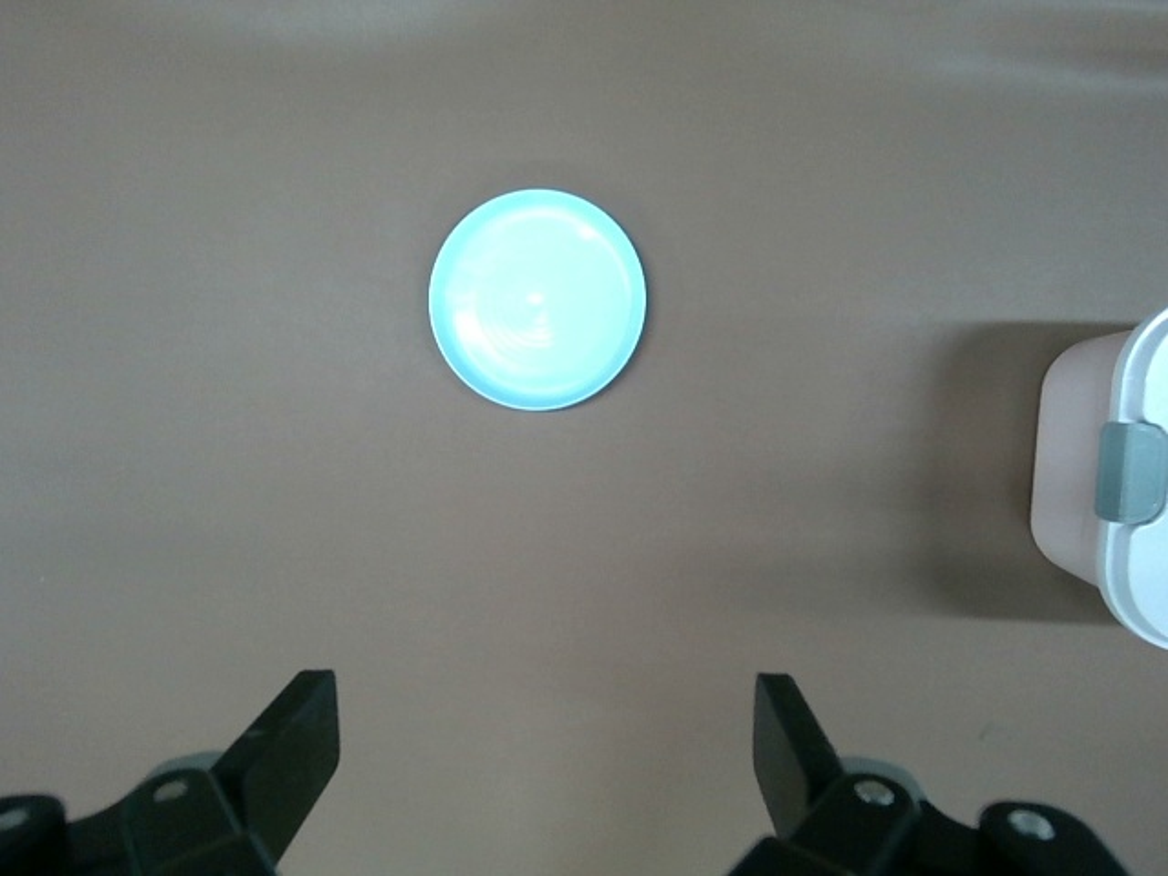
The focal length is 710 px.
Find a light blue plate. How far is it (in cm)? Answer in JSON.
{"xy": [539, 302], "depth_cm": 61.3}
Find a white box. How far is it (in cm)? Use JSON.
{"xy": [1141, 530], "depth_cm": 45.2}
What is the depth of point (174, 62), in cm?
62.0
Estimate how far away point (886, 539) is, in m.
0.617
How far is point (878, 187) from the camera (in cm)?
59.4
